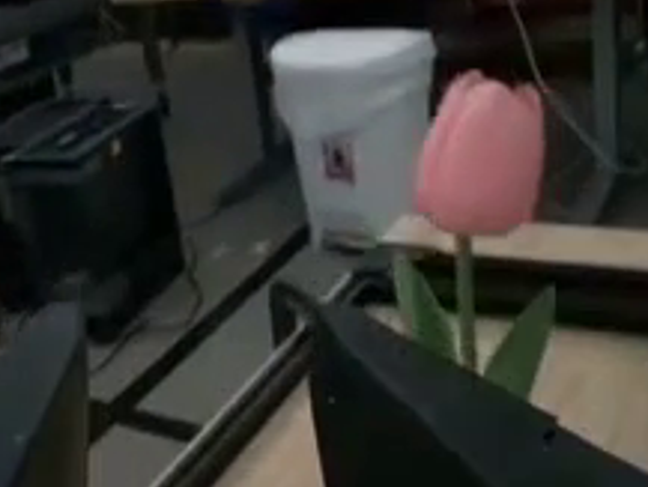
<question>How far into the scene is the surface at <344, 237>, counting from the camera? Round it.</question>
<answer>About 290 cm.</answer>
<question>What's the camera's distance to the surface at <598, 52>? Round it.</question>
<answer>About 306 cm.</answer>
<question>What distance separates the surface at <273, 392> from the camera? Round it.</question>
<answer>About 75 cm.</answer>
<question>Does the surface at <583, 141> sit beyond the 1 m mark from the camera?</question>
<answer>Yes.</answer>
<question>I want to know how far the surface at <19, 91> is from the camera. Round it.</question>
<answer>About 365 cm.</answer>
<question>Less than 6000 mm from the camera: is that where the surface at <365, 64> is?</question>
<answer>Yes.</answer>
